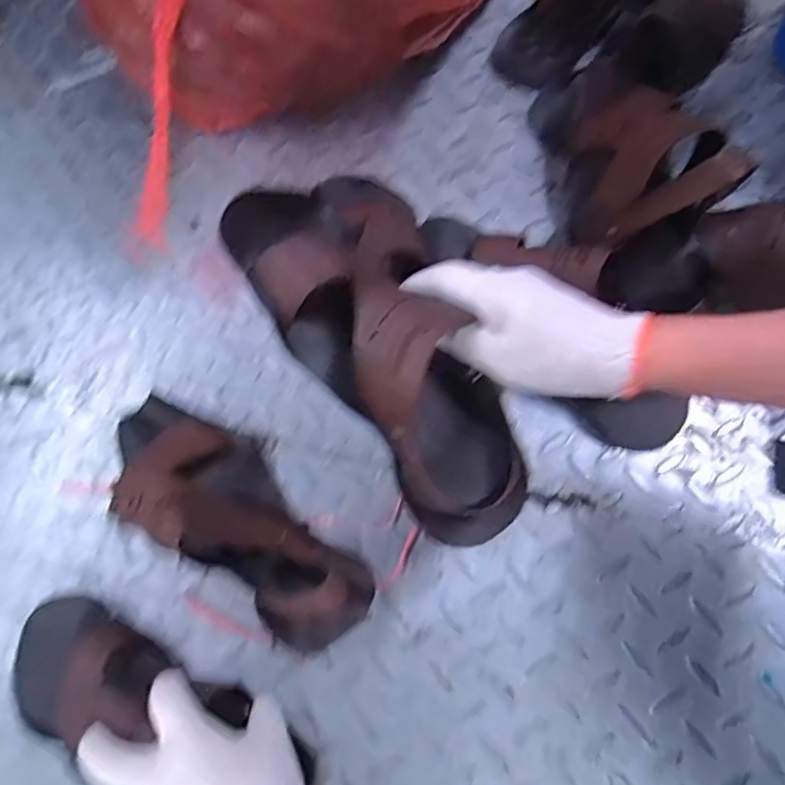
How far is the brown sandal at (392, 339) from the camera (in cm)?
36.0
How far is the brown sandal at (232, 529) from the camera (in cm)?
45.6
